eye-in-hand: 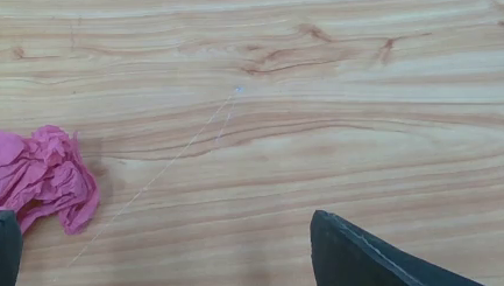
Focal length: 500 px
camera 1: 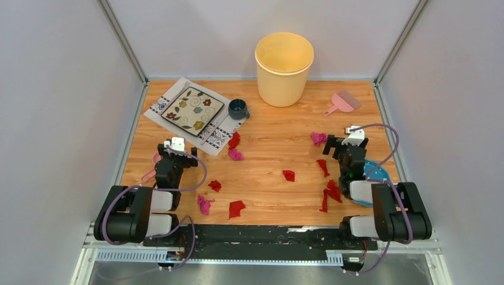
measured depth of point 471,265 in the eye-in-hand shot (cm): 23.0
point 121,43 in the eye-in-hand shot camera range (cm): 26.3
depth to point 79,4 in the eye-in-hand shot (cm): 27.2
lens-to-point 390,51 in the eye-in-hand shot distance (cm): 28.3
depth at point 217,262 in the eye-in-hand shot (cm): 21.3
